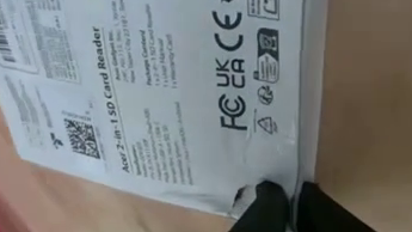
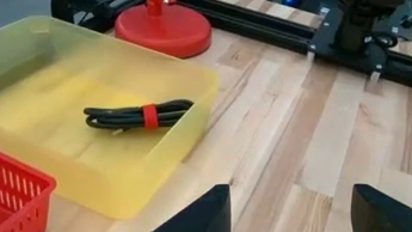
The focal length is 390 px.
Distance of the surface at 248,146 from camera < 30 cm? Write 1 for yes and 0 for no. 0
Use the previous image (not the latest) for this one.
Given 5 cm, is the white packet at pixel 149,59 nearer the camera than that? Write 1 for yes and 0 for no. 0
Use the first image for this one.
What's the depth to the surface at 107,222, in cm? approximately 18.3 cm
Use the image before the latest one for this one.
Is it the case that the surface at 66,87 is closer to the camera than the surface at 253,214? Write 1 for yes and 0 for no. 0
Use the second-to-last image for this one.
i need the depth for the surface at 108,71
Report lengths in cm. approximately 12.2 cm
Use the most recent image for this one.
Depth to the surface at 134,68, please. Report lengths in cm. approximately 48.3 cm
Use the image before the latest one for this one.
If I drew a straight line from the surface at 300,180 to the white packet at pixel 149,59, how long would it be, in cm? approximately 5.4 cm
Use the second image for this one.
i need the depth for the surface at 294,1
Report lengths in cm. approximately 236.1 cm
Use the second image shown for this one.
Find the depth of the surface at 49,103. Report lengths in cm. approximately 47.8 cm
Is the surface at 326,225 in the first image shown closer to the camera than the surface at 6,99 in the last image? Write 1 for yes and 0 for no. 1
